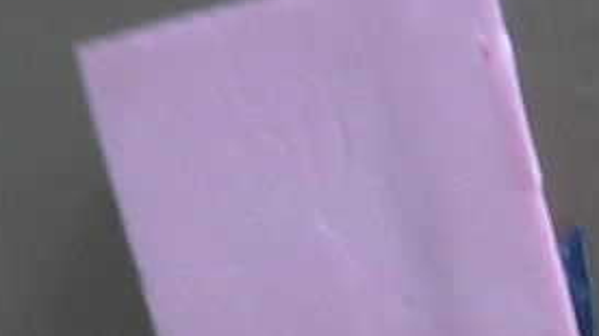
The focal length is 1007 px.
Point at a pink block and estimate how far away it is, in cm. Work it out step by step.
Position in the image: (333, 232)
Edges: (136, 261), (535, 156)
Size in pixels = sqrt((535 - 136)^2 + (261 - 156)^2) = 413 px
True size ≈ 6.0 cm
Distance from the camera = focal length * true size / size in pixels = 1007 * 6.0 / 413 = 14.6 cm
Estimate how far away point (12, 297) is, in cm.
20.5
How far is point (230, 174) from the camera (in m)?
0.146
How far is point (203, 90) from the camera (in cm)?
14.6
